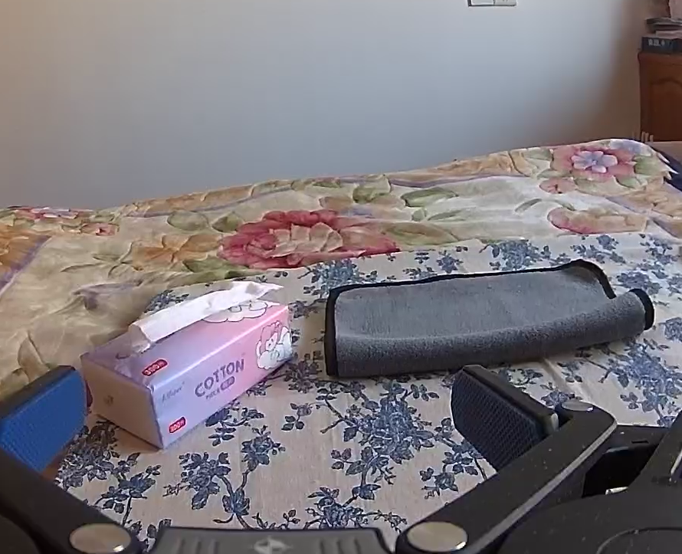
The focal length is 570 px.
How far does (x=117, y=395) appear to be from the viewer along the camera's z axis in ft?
1.260

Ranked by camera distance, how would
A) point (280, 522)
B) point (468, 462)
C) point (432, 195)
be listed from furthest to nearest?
point (432, 195) > point (468, 462) > point (280, 522)

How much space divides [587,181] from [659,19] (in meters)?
1.121

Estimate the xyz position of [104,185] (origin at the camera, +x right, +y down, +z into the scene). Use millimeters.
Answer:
(-783, -300, 1768)

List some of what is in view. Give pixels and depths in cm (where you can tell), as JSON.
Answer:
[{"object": "blue-flowered sheet", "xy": [343, 442], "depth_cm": 38.1}, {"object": "grey towel", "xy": [477, 325]}]

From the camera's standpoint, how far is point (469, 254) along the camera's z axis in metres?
0.688

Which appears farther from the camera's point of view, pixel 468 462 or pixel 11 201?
pixel 11 201

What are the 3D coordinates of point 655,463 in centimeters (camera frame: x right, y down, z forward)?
(5.2, 3.0, 7.9)

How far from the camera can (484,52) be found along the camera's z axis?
171.6 cm

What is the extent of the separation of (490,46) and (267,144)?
0.801 m

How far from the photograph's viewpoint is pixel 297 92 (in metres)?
1.718

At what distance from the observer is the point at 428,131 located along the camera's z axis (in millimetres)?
1799

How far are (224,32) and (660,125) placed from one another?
59.08 inches

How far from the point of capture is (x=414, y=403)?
0.416m

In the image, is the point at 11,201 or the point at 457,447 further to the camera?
the point at 11,201

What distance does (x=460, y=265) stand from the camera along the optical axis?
2.188 ft

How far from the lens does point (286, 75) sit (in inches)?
66.66

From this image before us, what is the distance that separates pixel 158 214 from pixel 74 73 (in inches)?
37.66
